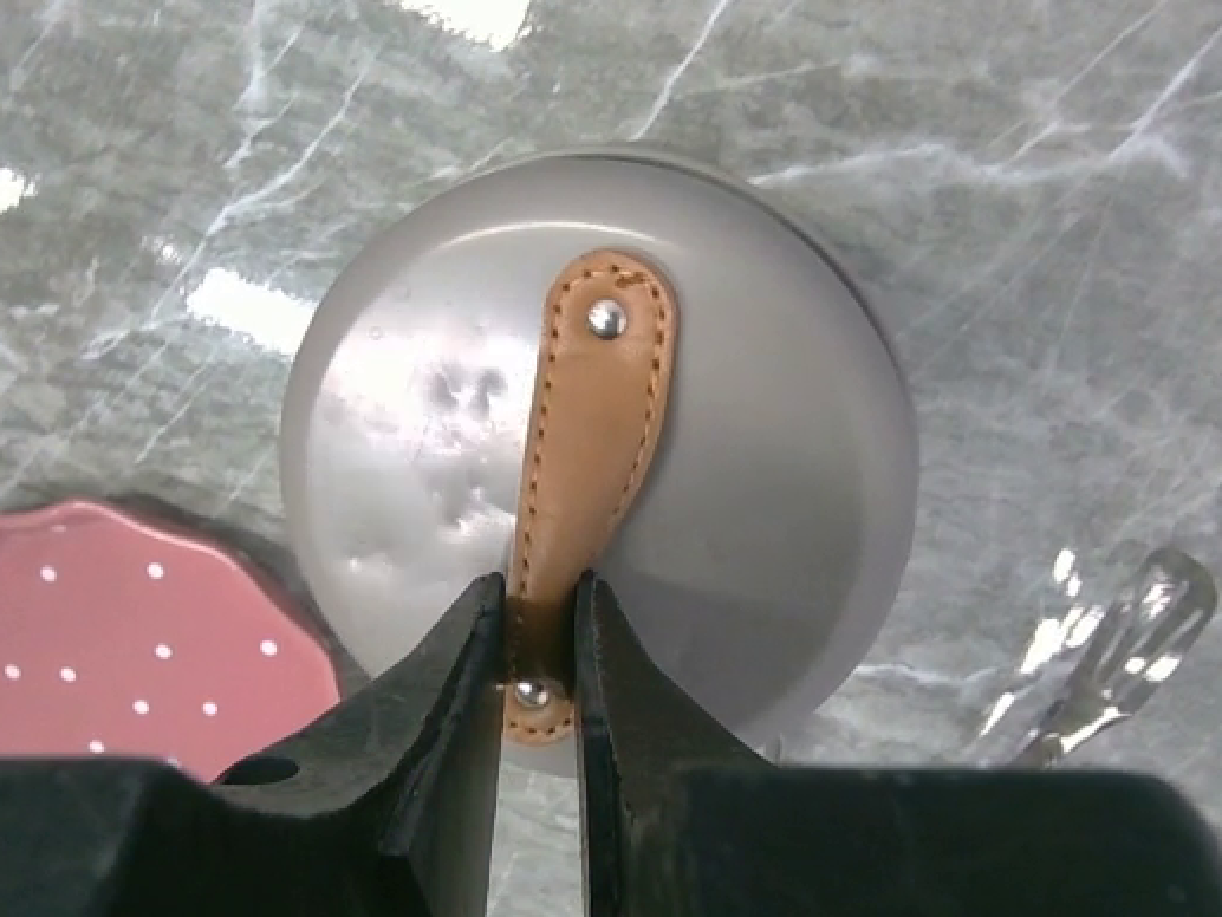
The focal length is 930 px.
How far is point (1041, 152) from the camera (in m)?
0.28
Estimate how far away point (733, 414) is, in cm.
13.7
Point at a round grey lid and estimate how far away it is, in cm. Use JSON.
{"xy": [757, 556], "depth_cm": 14.6}
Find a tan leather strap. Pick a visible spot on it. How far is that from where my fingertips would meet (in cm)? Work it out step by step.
Where the fingertips would meet: at (539, 597), depth ≈ 14.9 cm
Tan leather strap: at (599, 381), depth ≈ 13.2 cm
Forward = object depth − fingertip depth = 13.2 − 14.9 = -1.7 cm
Right of the fingertips ≈ 0.9 cm
Down from the fingertips ≈ -3.3 cm
Distance = √(forward² + right² + down²) = √((-1.7)² + 0.9² + (-3.3)²) = 3.8 cm
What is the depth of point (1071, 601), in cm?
33.0
